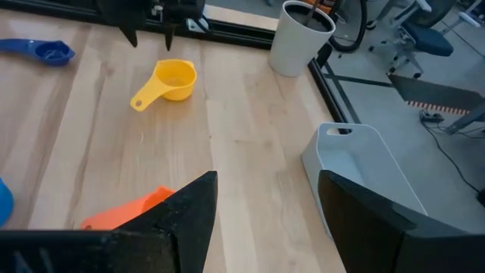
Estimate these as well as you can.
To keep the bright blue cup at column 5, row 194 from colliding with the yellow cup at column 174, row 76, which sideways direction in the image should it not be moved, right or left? right
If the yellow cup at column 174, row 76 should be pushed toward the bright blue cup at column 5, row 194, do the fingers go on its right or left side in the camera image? right
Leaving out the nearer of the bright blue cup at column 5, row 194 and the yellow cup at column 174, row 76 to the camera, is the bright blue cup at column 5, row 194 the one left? no
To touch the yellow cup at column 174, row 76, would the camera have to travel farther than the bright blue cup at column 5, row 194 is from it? yes
